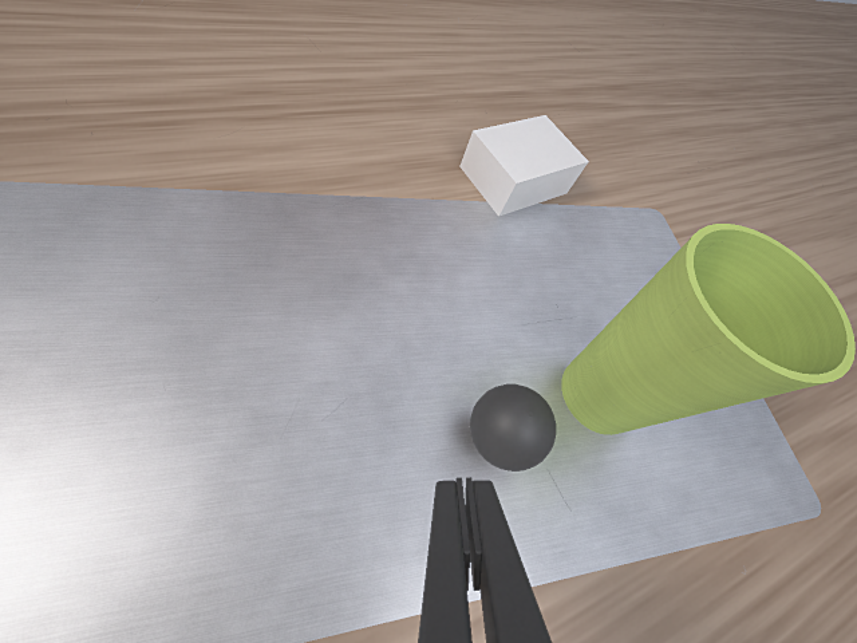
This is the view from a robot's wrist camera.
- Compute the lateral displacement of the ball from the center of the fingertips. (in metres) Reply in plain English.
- For the fingers to line up with the ball, the hand should shift 0.027 m to the right.
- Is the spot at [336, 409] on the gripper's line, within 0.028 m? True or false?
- false
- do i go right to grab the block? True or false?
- true
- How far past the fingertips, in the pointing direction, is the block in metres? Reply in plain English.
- The block lies ahead of the gripper tips, along the gripper axis, by 0.203 m.
